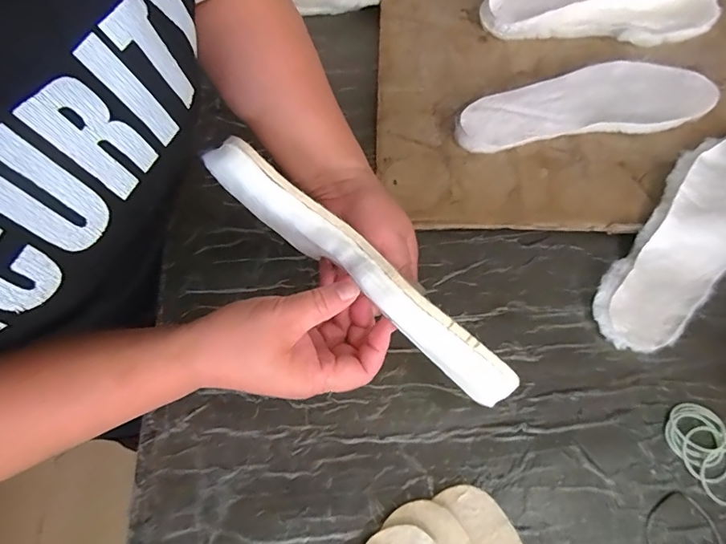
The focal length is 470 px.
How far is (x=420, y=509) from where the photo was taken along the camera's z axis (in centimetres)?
34.9

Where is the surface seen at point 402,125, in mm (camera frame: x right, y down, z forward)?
(45, -166, 531)

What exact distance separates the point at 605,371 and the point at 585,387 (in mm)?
24

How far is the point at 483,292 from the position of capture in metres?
0.444

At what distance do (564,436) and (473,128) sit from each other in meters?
0.315

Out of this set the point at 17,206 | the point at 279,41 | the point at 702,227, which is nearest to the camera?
the point at 17,206

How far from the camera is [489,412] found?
398 millimetres

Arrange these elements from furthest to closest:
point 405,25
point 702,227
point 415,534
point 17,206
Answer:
1. point 405,25
2. point 702,227
3. point 415,534
4. point 17,206

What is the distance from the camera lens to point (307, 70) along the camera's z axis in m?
0.383

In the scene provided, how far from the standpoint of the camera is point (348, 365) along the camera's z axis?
0.305 metres

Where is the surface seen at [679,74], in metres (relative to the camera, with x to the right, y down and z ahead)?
(0.354, -0.222, 0.525)

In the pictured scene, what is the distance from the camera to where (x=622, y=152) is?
0.508 meters

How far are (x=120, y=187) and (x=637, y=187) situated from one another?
476 mm

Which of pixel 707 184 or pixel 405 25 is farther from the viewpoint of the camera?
pixel 405 25

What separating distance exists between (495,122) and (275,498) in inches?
16.54

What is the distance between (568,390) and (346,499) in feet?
0.689

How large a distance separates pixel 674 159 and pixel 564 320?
208mm

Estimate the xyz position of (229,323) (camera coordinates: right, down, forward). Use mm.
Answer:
(-82, 32, 289)

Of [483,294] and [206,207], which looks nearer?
[483,294]

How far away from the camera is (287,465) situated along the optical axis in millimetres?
373

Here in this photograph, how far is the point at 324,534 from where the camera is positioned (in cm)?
34.8

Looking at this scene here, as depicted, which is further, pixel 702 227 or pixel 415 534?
pixel 702 227

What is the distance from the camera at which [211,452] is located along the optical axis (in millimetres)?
375
